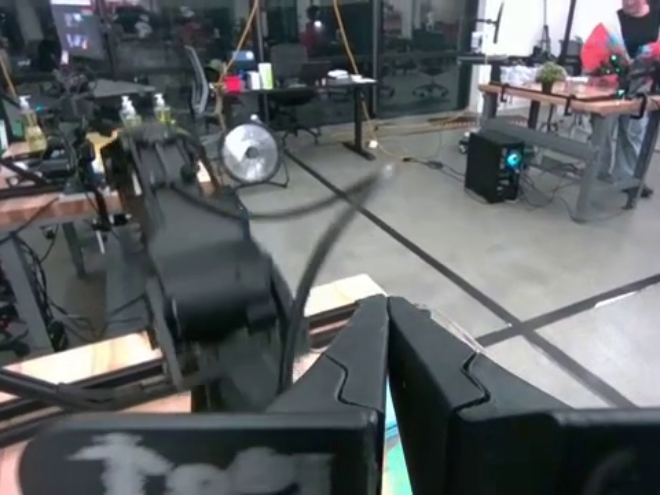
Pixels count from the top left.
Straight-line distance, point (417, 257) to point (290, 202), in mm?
Approx. 1324 millimetres.
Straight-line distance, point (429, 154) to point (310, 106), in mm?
Approx. 1561 millimetres.
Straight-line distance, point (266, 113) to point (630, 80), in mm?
Approx. 3188 millimetres.
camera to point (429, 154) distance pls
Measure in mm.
Approx. 4883 millimetres.
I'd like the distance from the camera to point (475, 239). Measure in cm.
Approx. 303.8 centimetres.
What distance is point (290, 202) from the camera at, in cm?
Approx. 373.9 centimetres.
